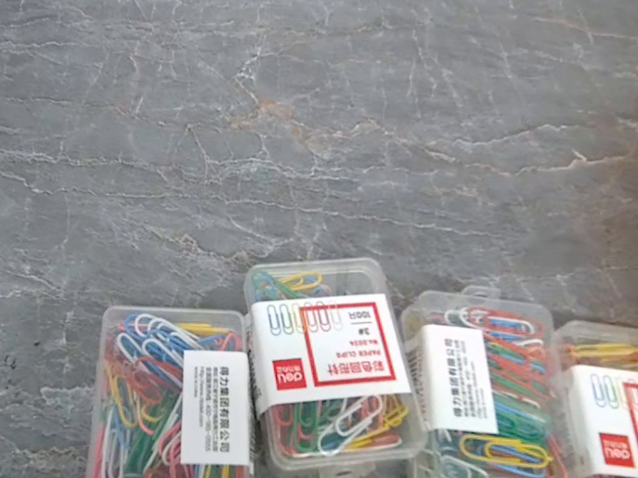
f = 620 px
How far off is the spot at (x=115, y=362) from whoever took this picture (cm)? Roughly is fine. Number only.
20
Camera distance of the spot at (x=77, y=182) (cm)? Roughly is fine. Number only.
26
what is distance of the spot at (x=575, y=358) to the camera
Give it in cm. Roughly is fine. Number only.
24
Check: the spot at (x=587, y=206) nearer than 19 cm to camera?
no
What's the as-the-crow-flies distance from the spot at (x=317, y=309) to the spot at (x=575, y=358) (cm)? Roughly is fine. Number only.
9
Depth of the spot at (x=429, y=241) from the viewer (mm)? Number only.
281
